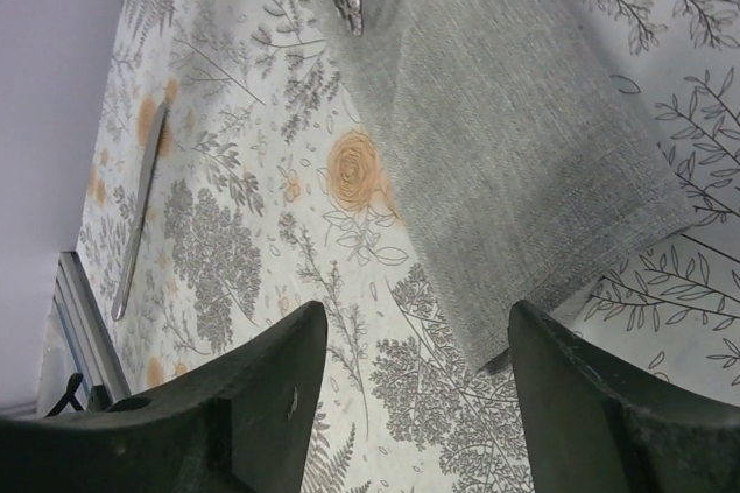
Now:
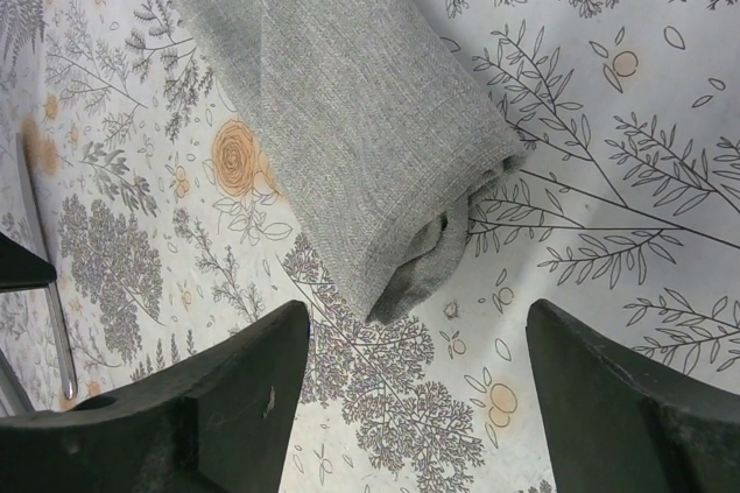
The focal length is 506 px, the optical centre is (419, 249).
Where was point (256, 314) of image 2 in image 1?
[355, 336]
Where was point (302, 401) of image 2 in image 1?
[395, 438]
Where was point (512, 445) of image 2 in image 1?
out of view
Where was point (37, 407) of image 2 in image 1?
[127, 373]
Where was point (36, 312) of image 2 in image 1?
[135, 285]
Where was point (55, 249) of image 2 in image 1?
[158, 229]
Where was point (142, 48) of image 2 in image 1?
[268, 44]
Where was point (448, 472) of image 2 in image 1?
out of view
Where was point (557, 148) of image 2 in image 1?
out of view
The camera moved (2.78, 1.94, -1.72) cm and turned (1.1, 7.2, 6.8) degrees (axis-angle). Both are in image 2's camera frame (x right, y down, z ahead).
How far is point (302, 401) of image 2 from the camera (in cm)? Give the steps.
In image 1: (395, 438)
Lens distortion: small
With the camera's turn undone = (395, 438) rotated by (-1.1, -7.2, -6.8) degrees = (354, 457)
Shift in y = 457 - 401 = 56 px
Pixels from centre = 457 - 249 = 208 px
Depth = (focal length · move down - pixels from centre · move ahead) / shift = (506 · 1.94 - 208 · (-1.72)) / 56 = (981.64 - (-357.76)) / 56 = 1339.4 / 56 = 23.9 cm
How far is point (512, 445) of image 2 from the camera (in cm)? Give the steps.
In image 1: out of view, so can't triangulate
Depth by eye ≈ 18.1 cm
